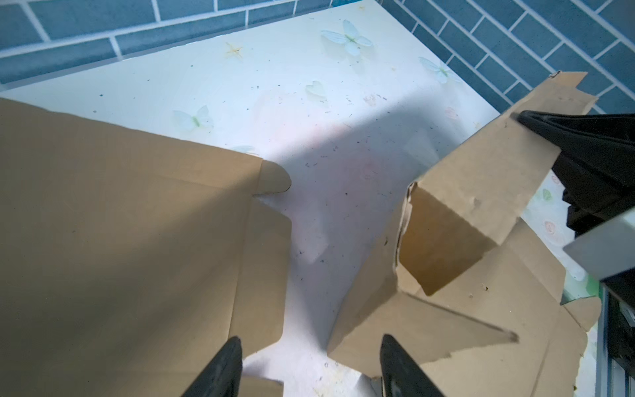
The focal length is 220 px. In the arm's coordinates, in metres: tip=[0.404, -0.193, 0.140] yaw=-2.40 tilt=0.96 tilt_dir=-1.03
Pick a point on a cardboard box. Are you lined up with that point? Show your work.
Cardboard box: pixel (455, 218)
Where the gripper would land if it went straight down: (267, 341)
Error right in the picture ≈ 0.076 m
Error up in the picture ≈ 0.055 m
Picture right, in the arm's axes = (cos(yaw), sin(yaw)) = (cos(-2.40), sin(-2.40)) = (-0.737, -0.675)
Picture up, in the arm's axes = (-sin(yaw), cos(yaw)) = (0.675, -0.737)
Move = error right × picture right + error up × picture up = 0.076 × (-0.737, -0.675) + 0.055 × (0.675, -0.737) = (-0.019, -0.092) m
Target = tip + move = (0.404, -0.193) + (-0.019, -0.092) = (0.385, -0.285) m
Length of the move = √((-0.019)² + (-0.092)²) = 0.094 m
Lined up (within 0.02 m)? 0.094 ≥ 0.02, so no
